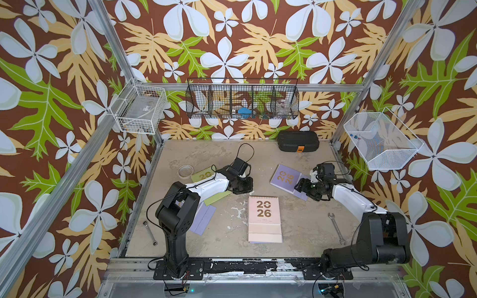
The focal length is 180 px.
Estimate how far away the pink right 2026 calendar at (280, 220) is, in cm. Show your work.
Edge pixels: (278, 197), (282, 242)
Real size ≈ 21.2 cm
Size in the image = √((282 − 278)² + (242 − 197)²) = 45 px
Depth = focal length × real size / size in the image = 180 × 21.2 / 45 = 84.8 cm
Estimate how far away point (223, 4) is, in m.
0.699
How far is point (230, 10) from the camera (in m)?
0.713
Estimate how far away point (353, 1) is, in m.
0.696
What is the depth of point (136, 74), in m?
0.921
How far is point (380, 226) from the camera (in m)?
0.444
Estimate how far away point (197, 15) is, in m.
0.722
